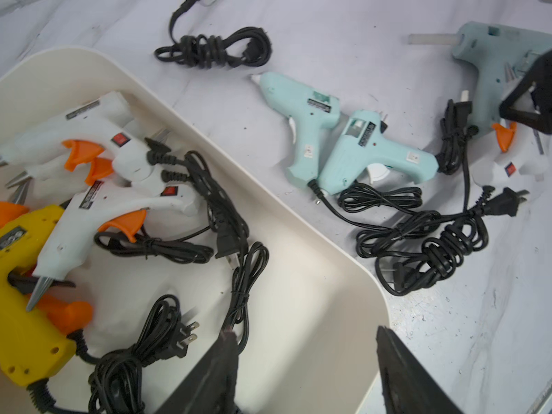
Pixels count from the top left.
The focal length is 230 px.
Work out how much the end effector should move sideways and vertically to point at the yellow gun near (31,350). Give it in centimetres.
18.9 centimetres left; 7.0 centimetres down.
